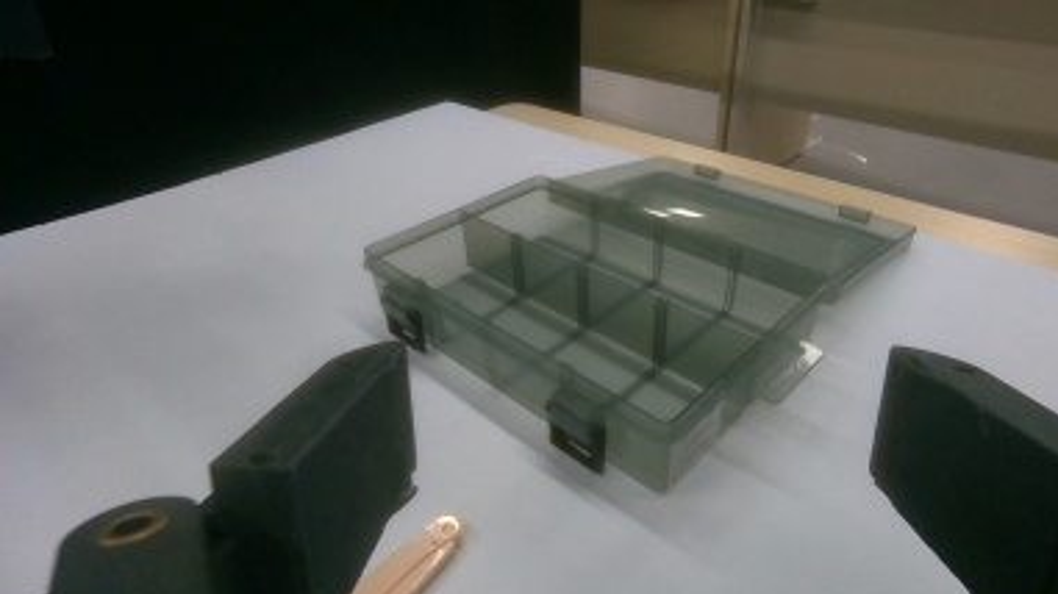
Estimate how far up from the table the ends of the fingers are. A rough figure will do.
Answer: 0.12 m
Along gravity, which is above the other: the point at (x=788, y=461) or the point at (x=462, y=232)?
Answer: the point at (x=462, y=232)
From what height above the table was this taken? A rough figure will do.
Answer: 0.19 m
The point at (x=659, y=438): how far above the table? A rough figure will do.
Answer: 0.04 m
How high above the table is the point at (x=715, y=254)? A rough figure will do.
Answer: 0.03 m
